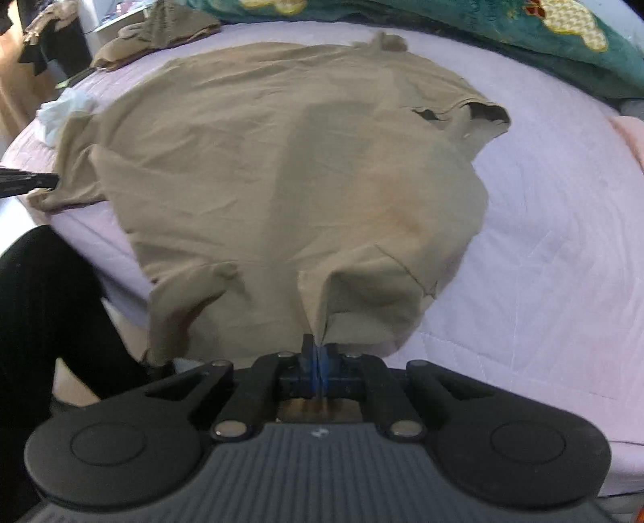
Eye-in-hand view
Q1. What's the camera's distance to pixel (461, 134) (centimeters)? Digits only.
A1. 25

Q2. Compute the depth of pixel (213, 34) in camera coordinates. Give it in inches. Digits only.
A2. 24

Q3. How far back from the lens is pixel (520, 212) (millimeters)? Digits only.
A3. 210

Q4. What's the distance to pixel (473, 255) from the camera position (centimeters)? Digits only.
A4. 19

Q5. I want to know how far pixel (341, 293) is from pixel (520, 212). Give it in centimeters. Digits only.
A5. 19

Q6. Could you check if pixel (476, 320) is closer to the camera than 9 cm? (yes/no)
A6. No.

